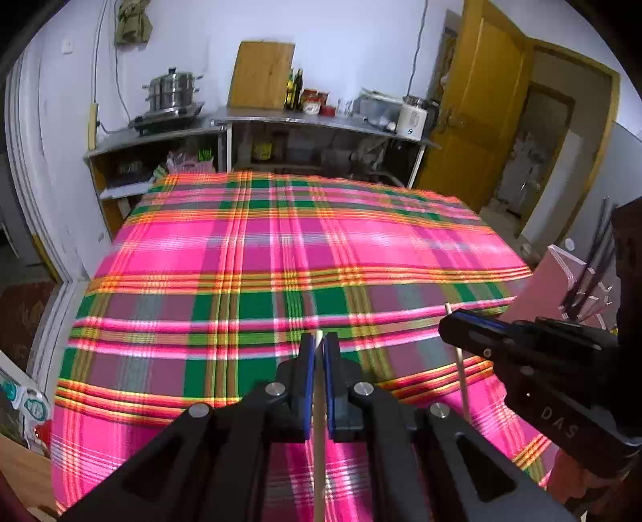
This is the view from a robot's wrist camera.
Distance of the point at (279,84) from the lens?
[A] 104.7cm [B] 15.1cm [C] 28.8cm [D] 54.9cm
A
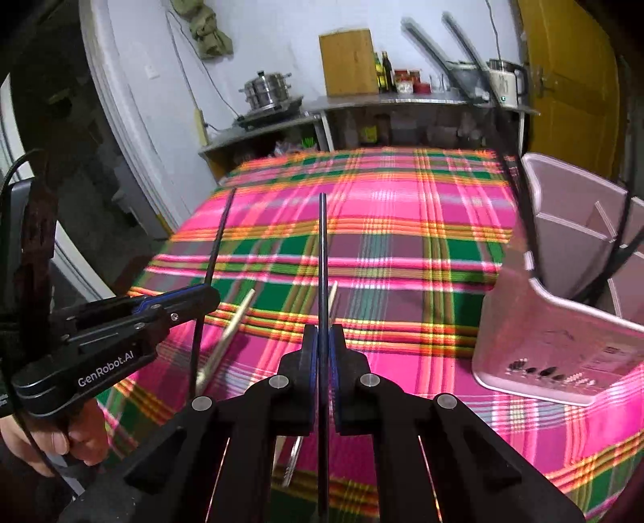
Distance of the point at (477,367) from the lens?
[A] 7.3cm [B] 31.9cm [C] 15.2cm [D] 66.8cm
C
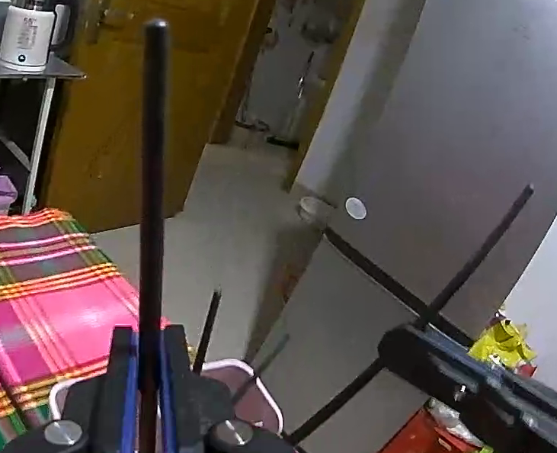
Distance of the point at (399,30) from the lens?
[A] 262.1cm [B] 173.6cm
A
